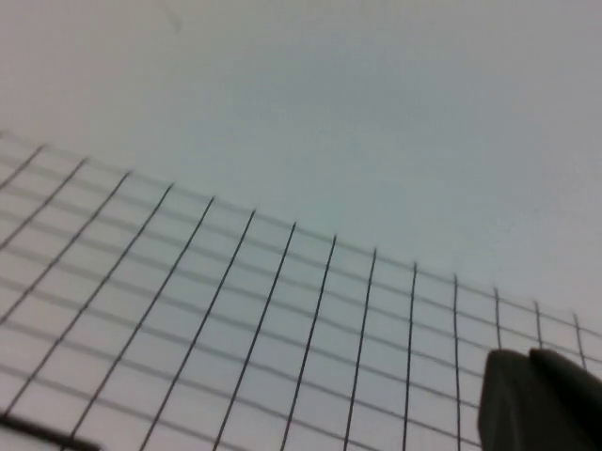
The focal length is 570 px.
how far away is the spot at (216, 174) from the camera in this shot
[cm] 60.1 centimeters
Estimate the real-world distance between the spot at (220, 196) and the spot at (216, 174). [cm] 2.9 centimeters
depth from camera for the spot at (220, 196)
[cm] 62.0 centimeters
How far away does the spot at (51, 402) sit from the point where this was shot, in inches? 16.1 inches
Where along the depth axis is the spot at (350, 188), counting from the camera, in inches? 22.8 inches
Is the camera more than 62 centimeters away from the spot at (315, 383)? no
